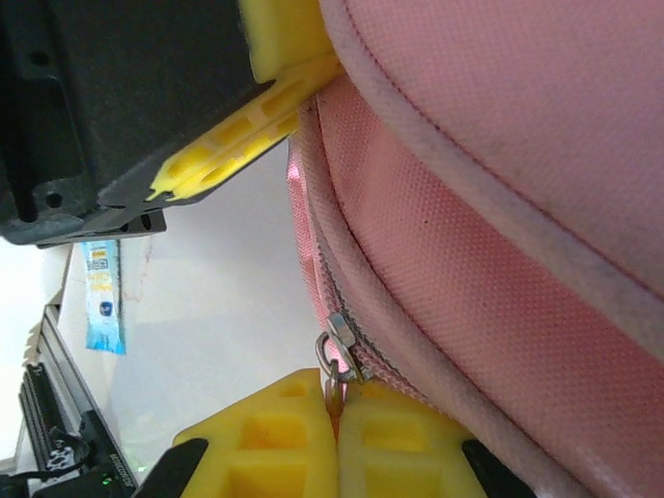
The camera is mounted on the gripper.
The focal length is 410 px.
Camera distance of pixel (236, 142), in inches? 3.0
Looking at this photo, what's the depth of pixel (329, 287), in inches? 3.2
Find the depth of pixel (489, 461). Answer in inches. 2.3
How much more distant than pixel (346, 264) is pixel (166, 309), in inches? 11.2
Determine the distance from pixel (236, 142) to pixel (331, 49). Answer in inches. 1.0
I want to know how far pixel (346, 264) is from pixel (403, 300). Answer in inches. 0.5
